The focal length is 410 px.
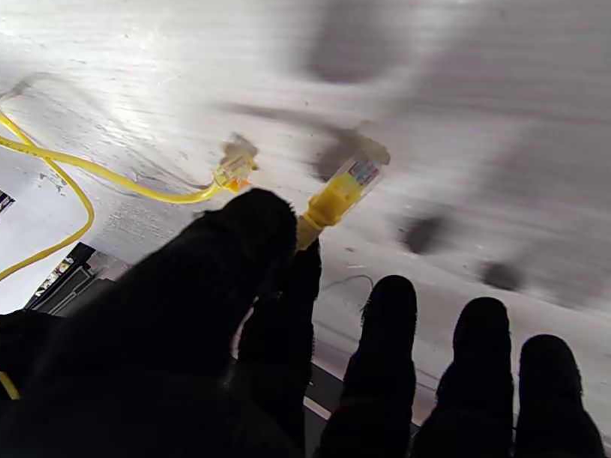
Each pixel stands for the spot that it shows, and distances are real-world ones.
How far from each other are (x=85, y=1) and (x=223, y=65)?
0.06m

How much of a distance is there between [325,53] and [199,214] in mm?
202

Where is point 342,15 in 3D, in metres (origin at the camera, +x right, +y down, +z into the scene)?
(0.009, -0.049, 0.092)

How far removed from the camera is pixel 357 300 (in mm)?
274

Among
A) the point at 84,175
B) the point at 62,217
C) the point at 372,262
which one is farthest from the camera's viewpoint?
the point at 62,217

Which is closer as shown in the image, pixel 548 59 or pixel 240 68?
pixel 548 59

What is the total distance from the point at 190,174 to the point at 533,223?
0.582 ft

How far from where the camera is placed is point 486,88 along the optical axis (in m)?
0.09

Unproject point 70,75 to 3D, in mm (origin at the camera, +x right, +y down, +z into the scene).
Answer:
(-110, -73, 199)

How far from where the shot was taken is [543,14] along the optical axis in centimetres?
7.0

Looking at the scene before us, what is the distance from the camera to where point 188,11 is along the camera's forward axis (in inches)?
4.69

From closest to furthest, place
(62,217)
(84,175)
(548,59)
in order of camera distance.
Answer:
1. (548,59)
2. (84,175)
3. (62,217)

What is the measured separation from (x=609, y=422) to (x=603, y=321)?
0.13 meters

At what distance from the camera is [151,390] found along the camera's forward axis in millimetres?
55

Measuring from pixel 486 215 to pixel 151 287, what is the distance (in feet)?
0.34

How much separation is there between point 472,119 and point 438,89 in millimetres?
12

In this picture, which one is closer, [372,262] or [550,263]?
[550,263]

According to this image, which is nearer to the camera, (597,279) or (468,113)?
(468,113)

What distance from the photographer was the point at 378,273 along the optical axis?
0.700 ft

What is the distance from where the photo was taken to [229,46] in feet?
0.40

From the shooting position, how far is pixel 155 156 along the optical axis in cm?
23.5

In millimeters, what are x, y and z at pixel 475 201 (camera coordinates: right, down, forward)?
(53, -9, 124)

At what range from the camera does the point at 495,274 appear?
15.5 centimetres
